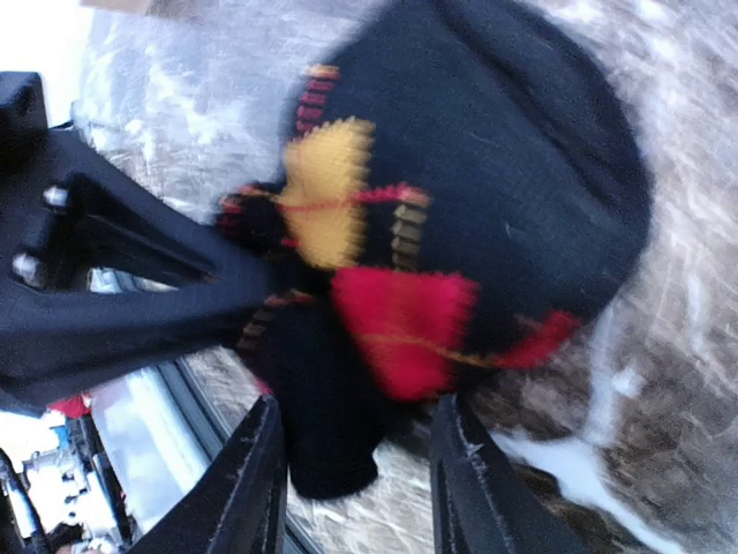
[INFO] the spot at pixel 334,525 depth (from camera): 12.9 cm.
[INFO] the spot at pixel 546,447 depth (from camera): 7.4 cm.
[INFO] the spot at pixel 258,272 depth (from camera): 10.1 cm.
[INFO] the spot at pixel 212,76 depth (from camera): 15.0 cm.
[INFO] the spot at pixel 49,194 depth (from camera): 7.8 cm.
